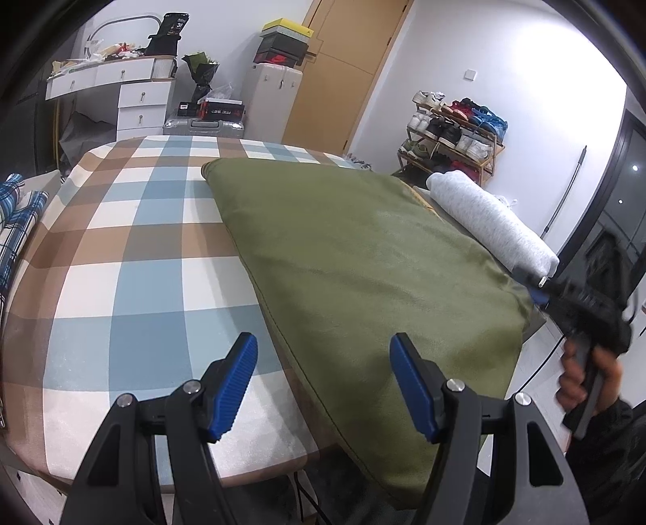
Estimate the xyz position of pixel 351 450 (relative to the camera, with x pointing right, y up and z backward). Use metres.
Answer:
(0.014, -0.087, -0.105)

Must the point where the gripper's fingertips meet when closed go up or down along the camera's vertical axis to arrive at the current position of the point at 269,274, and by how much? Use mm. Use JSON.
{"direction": "up", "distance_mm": 37}

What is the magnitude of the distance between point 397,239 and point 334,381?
0.510 feet

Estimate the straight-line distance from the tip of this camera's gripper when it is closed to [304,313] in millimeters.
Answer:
25

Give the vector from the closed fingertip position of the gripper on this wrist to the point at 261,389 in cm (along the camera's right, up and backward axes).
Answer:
(-3.7, -3.3, -0.8)

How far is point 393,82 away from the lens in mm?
1663

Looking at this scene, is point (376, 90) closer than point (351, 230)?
No

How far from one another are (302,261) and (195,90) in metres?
1.783

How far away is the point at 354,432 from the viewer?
10.7cm

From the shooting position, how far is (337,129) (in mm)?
2003

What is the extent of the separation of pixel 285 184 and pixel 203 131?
1.154 metres

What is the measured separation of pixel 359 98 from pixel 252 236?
2.309 meters

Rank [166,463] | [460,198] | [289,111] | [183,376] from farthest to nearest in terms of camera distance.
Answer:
[289,111] > [460,198] > [183,376] > [166,463]

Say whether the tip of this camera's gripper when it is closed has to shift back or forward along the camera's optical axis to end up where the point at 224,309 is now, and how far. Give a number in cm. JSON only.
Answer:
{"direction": "forward", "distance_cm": 4.3}

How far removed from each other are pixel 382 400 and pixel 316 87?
2217mm

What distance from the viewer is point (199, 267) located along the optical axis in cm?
19.5

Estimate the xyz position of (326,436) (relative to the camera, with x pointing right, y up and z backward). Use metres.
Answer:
(0.002, -0.094, -0.127)

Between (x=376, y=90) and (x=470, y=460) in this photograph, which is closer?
(x=470, y=460)

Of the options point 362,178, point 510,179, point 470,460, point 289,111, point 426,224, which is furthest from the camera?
point 289,111

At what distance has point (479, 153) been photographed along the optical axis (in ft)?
3.390

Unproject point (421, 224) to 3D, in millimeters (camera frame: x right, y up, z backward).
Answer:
(112, 60, -266)

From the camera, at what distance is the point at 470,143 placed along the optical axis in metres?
1.056

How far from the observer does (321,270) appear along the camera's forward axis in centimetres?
17.6

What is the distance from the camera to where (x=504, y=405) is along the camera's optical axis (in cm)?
6.3

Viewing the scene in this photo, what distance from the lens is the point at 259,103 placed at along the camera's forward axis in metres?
1.195

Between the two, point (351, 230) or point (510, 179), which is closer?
point (351, 230)

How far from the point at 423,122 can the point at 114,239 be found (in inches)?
64.32
